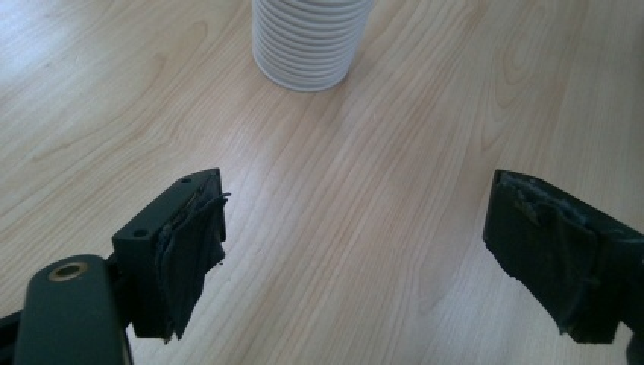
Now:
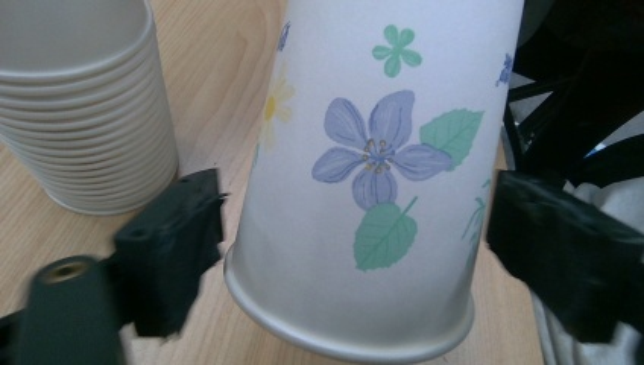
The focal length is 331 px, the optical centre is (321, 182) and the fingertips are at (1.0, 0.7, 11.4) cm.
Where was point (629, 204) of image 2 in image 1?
out of view
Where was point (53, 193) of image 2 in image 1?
[261, 62]
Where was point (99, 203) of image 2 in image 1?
[292, 79]
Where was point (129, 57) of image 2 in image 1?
out of view
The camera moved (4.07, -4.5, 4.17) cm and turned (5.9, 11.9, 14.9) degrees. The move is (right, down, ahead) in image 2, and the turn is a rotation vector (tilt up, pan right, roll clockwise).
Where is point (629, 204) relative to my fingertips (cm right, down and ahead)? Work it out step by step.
Same point in image 1: out of view, so can't triangulate
Estimated depth ≈ 24.8 cm
Right of the camera ≈ 23.3 cm
Down from the camera ≈ 1.6 cm
From the fingertips = (right, down, depth) - fingertips = (23.3, 1.6, 24.8) - (1.0, 0.7, 11.4) = (22.3, 0.9, 13.4) cm
Would the fingertips close on that exact spot? no
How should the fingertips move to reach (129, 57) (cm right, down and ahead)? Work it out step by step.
Same point in image 1: out of view, so can't triangulate
Estimated depth ≈ 12.4 cm
Right of the camera ≈ -7.3 cm
Down from the camera ≈ -4.8 cm
From the fingertips = (right, down, depth) - fingertips = (-7.3, -4.8, 12.4) - (1.0, 0.7, 11.4) = (-8.3, -5.5, 1.0) cm
Would the fingertips close on that exact spot? no
